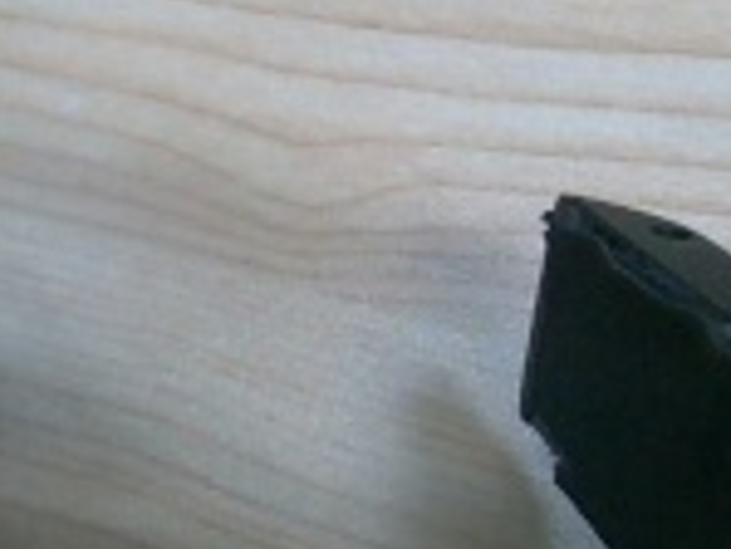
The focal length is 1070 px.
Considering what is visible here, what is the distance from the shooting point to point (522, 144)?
0.452 ft

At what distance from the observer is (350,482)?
0.378 ft

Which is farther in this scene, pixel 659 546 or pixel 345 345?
pixel 345 345

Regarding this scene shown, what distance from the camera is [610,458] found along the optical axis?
92 mm

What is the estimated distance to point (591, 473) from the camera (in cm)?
9.5

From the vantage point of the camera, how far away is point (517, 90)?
141 mm

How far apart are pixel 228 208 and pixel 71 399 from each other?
0.097ft

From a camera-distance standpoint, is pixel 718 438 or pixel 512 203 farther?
pixel 512 203

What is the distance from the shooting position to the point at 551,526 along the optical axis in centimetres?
11.8

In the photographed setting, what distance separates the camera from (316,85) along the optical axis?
13.6 centimetres

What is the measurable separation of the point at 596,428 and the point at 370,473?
30 mm

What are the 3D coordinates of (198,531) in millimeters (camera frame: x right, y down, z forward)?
(-17, 26, 109)

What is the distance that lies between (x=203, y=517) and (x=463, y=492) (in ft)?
0.09

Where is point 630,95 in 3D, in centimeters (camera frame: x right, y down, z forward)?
(3.2, -2.3, 14.4)

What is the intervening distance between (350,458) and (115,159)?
44 mm

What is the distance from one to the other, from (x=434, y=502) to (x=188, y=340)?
0.100 ft

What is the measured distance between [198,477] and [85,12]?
63 millimetres

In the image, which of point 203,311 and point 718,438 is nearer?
point 718,438

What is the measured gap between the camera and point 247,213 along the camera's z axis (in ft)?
0.41

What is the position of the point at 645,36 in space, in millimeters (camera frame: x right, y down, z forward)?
(35, -31, 149)

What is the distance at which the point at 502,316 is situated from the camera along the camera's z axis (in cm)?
12.7
